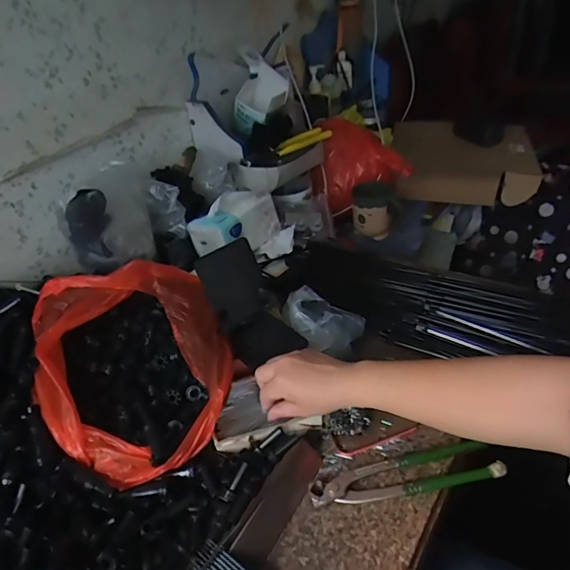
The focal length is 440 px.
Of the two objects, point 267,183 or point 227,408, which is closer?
point 227,408

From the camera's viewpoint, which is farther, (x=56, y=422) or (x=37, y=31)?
(x=37, y=31)

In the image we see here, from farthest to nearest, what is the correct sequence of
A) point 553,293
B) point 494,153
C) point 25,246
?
point 553,293, point 494,153, point 25,246

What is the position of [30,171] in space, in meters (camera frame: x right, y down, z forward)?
(-0.390, -0.174, 0.676)

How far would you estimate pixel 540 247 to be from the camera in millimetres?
1273

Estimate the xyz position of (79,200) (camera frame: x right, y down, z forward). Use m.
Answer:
(-0.291, -0.119, 0.626)

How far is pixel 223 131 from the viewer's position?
864 millimetres

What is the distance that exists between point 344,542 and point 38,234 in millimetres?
632

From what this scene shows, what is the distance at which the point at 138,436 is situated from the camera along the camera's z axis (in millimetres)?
481

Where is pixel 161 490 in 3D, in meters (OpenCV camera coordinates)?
(-0.125, 0.208, 0.448)

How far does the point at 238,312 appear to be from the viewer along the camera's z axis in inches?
22.49

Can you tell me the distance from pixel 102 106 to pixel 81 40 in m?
0.10

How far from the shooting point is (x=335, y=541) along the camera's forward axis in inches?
16.63

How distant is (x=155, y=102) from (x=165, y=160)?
0.11 meters

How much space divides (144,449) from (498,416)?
349 mm

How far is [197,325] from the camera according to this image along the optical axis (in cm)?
54.7

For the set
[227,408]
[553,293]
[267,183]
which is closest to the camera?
[227,408]

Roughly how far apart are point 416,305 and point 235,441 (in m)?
0.31

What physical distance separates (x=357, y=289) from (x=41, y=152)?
0.53 meters

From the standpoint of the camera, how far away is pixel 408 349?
0.59m

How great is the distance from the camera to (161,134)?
84.6 cm

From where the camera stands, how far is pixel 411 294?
0.65 m
